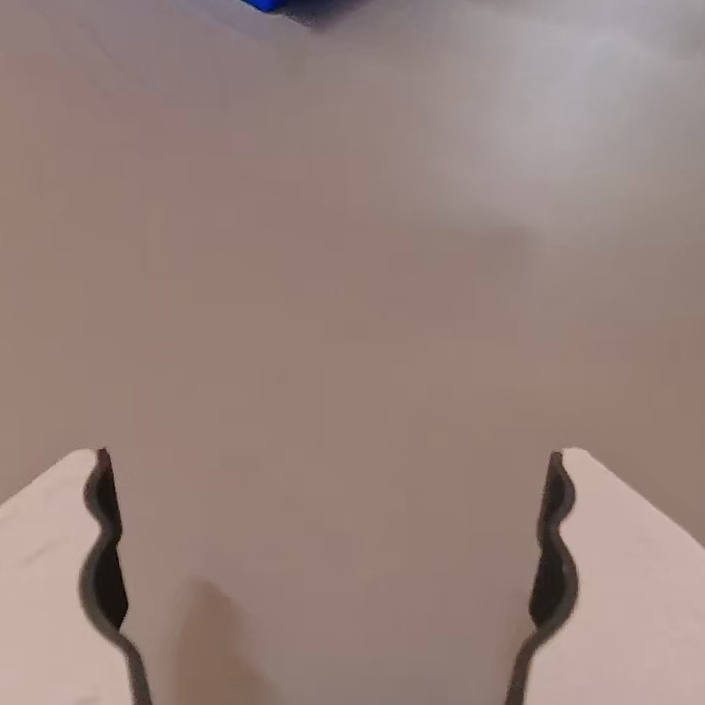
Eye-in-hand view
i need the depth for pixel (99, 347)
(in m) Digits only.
0.24

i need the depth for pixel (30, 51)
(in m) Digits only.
0.33

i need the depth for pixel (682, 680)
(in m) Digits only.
0.07

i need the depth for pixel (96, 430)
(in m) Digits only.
0.22

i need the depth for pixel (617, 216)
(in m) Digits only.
0.33

